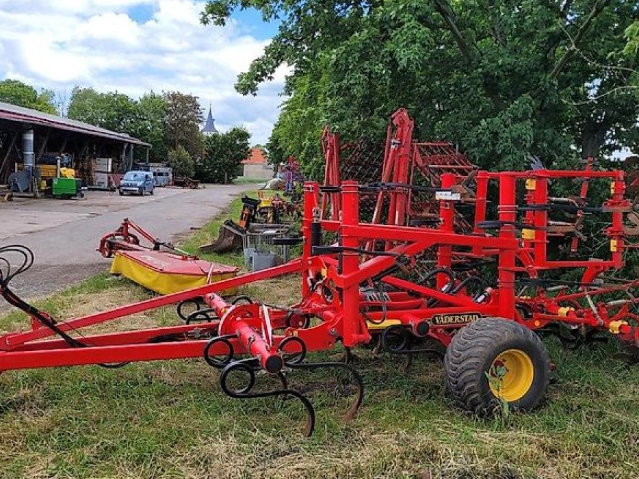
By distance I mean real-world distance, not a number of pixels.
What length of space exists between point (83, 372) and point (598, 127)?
26.3 feet

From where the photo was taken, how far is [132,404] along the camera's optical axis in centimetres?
445

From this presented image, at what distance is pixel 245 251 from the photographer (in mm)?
10413

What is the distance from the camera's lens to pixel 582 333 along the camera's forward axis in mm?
6027

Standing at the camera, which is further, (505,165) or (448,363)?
(505,165)

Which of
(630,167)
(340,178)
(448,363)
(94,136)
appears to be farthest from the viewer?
(94,136)

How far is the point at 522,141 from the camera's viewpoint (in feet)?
27.1

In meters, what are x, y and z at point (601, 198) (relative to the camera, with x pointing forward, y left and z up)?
(8.91, -3.87, 0.57)

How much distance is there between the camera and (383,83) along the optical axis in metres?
8.82

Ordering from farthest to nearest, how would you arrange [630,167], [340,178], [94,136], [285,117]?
[94,136] > [285,117] > [340,178] > [630,167]

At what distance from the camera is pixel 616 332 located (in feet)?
17.0

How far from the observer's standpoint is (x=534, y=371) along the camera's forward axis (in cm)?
446

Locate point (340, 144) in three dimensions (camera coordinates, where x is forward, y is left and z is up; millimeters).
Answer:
(10749, -348, 1591)

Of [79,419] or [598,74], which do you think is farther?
[598,74]

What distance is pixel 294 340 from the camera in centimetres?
436

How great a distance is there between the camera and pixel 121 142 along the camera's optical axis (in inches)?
1618

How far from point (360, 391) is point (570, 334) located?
3013 mm

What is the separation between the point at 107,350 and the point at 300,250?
307 inches

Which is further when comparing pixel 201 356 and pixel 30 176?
pixel 30 176

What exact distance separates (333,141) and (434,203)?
84.8 inches

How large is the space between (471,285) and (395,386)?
282 cm

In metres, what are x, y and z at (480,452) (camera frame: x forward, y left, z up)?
(3.66, -0.91, -1.20)

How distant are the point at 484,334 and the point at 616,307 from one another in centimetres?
271
